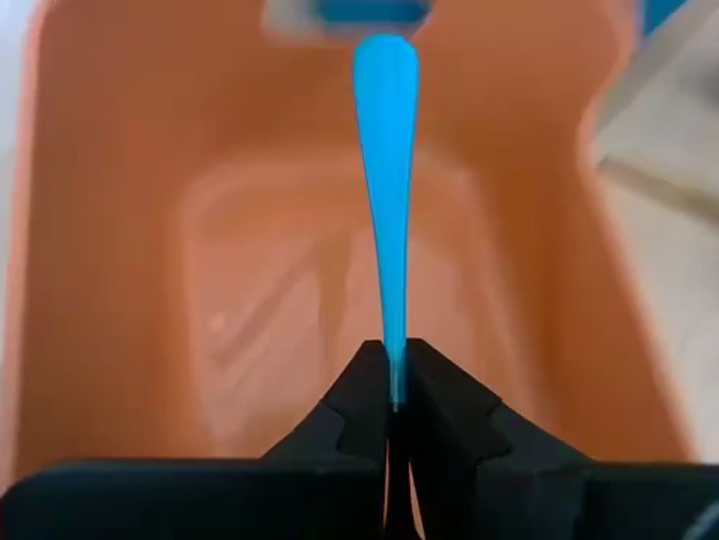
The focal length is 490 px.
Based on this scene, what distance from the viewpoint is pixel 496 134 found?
0.17 m

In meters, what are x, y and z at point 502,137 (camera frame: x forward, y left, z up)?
(0.167, -0.049, 0.045)

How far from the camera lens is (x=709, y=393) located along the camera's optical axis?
184mm

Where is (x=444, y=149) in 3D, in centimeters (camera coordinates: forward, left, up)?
(17.9, -3.1, 4.4)

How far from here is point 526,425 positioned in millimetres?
68

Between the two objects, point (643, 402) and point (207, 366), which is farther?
point (207, 366)

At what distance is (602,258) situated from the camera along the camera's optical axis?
0.448 feet

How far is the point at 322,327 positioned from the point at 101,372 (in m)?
0.07

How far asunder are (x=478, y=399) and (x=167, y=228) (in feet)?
0.39

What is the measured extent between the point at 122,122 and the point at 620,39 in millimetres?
132

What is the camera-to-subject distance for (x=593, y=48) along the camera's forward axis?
0.432 feet

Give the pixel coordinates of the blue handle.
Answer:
(390, 338)

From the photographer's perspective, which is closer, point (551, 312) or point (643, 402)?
point (643, 402)

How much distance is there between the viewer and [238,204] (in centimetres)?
17.0

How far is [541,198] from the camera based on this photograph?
0.526 ft

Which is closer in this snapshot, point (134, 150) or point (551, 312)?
point (134, 150)

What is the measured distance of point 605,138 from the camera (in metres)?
0.22

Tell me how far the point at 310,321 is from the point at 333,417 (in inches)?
3.69
